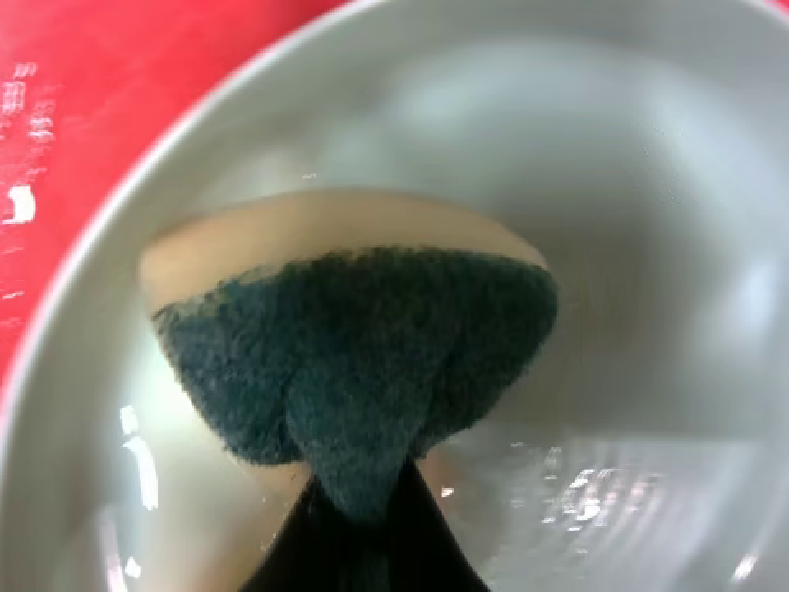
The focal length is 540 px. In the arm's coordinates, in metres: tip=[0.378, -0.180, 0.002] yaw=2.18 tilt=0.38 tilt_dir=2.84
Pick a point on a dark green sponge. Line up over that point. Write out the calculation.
Dark green sponge: pixel (347, 352)
Where the gripper would land: (363, 486)
Offset right in the image ~ -0.004 m
Offset up in the image ~ 0.027 m
Image right, in the arm's axes = (cos(yaw), sin(yaw)) = (cos(2.18), sin(2.18)) = (-0.572, 0.820)
Image up, in the arm's axes = (-sin(yaw), cos(yaw)) = (-0.820, -0.572)
Move = offset right * image right + offset up * image up = -0.004 * (-0.572, 0.820) + 0.027 * (-0.820, -0.572) = (-0.020, -0.019) m
New position = tip + move = (0.378, -0.180) + (-0.020, -0.019) = (0.358, -0.199) m
Length of the move = sqrt((-0.020)**2 + (-0.019)**2) = 0.028 m
Lined up before moving (within 0.02 m)? 0.028 >= 0.02, so no
